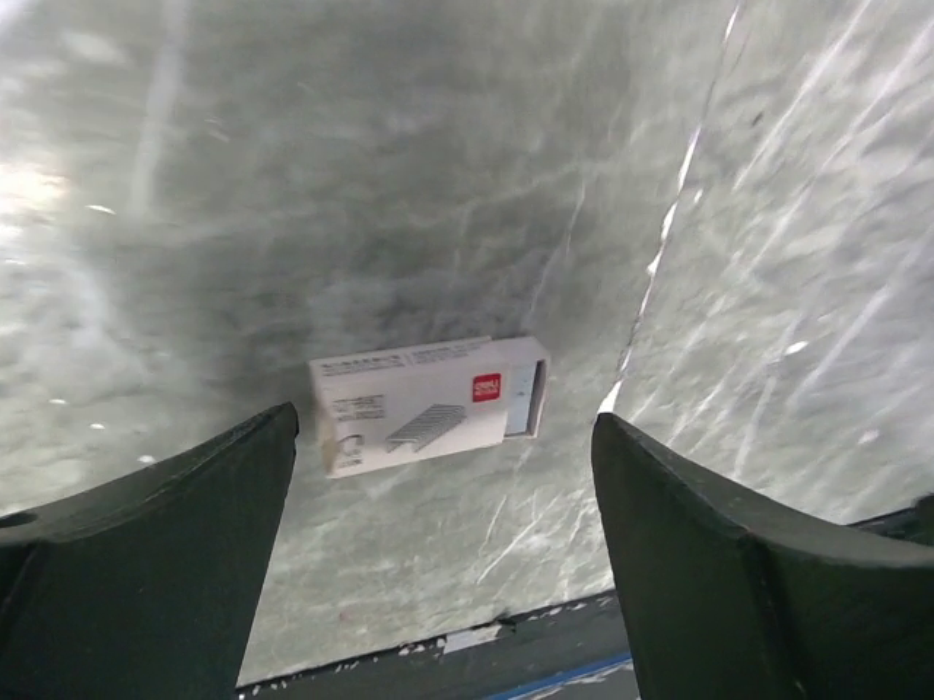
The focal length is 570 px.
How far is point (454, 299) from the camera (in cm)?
16.0
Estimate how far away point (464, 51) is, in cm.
12.7
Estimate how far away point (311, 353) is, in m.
0.15
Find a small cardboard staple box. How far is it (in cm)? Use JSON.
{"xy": [406, 404], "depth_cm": 15.5}
